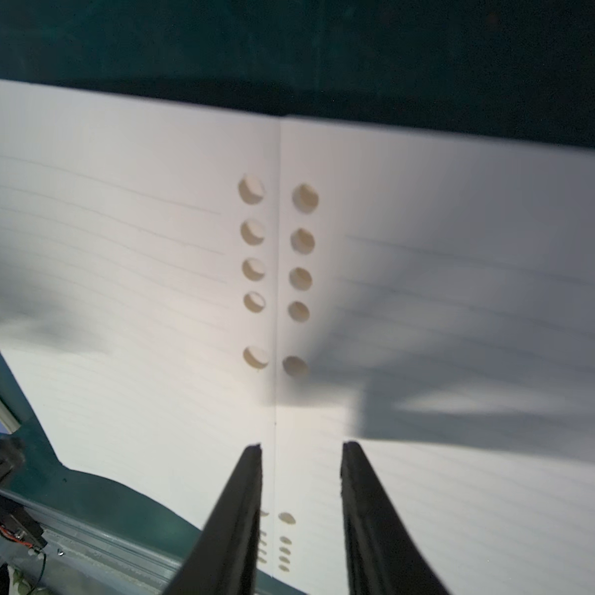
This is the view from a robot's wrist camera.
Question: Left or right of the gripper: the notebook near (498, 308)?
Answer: Right.

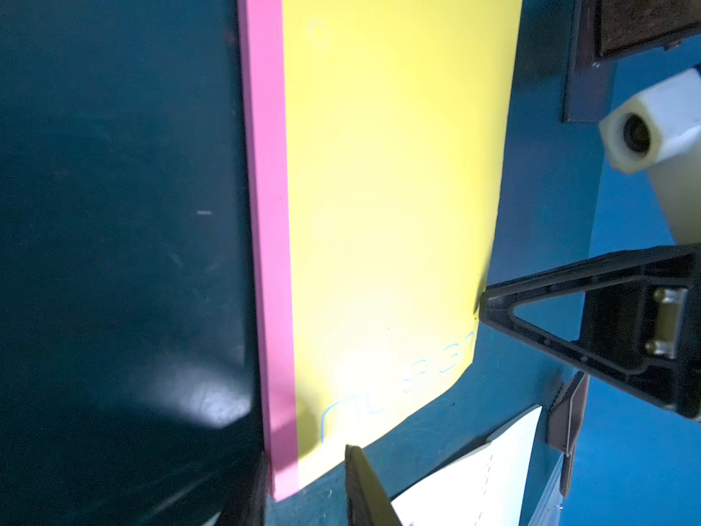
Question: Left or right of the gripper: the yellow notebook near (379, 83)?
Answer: Right.

